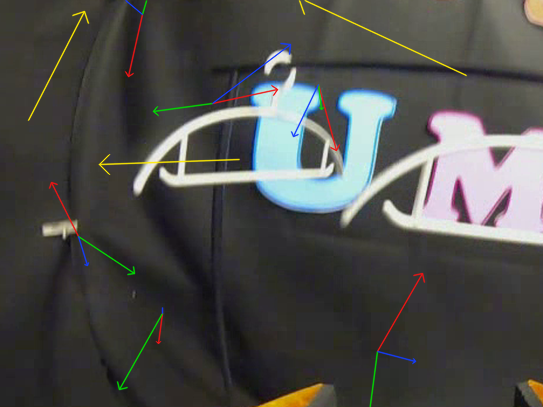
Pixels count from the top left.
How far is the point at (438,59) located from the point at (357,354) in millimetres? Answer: 780 millimeters
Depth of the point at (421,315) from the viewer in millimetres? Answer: 708 millimeters
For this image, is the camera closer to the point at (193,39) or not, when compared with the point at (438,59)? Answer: no
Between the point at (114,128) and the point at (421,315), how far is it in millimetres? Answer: 934 millimeters
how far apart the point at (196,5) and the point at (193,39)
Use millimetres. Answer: 112 millimeters
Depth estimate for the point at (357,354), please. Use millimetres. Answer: 775 millimeters
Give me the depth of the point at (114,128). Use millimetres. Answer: 950 millimeters
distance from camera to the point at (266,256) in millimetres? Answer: 872 millimeters
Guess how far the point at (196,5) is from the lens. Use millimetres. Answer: 846 millimeters
